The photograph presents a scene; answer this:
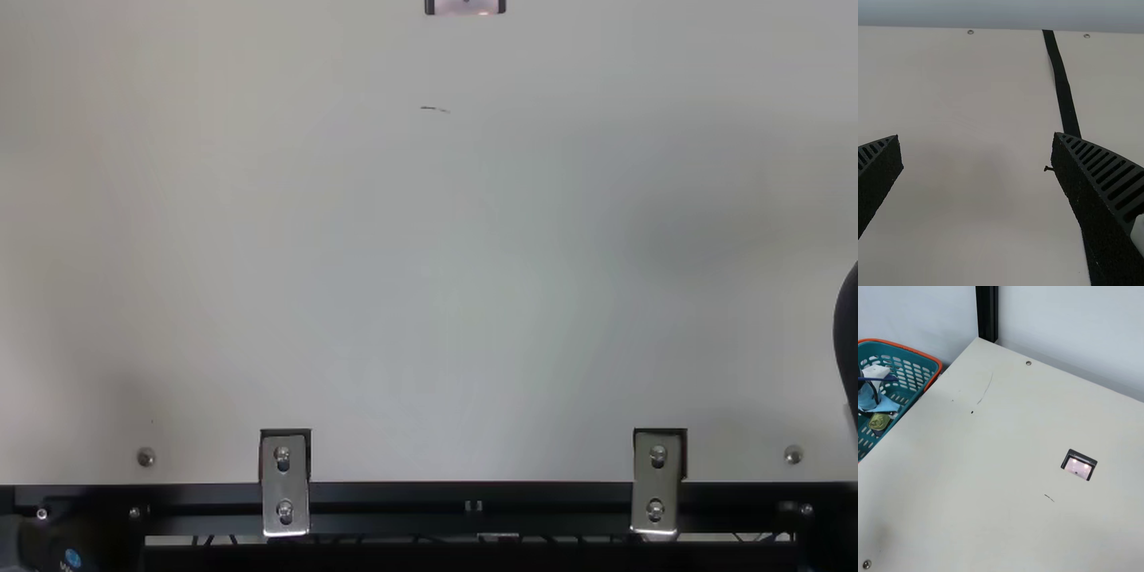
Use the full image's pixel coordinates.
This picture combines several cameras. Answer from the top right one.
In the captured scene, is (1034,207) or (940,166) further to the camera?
(940,166)

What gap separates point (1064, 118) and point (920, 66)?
0.939ft

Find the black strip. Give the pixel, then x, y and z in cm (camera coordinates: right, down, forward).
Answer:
(1062, 90), at (10.8, -9.3, 41.6)

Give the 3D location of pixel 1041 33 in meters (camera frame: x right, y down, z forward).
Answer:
(0.091, -0.250, 0.535)

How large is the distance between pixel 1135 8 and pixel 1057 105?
37.2 cm

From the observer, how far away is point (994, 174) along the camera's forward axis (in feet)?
1.015

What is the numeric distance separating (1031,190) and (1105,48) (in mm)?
381

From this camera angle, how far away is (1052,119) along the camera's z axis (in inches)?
14.68

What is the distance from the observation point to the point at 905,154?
12.66 inches

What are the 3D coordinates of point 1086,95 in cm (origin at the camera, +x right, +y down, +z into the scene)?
(14.8, -8.2, 41.0)

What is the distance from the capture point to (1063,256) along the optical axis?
0.253 meters

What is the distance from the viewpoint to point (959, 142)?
0.339 meters

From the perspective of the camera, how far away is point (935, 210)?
0.277 m

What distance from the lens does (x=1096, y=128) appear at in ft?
1.199

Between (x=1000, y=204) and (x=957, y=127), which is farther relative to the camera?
(x=957, y=127)

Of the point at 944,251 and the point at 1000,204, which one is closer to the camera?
the point at 944,251

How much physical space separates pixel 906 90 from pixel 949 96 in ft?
0.250

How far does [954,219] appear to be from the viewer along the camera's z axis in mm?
271
